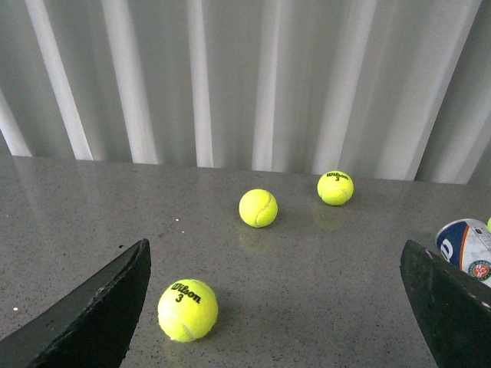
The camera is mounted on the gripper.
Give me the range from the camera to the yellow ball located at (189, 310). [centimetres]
32.1 cm.

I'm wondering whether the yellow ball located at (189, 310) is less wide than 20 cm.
Yes.

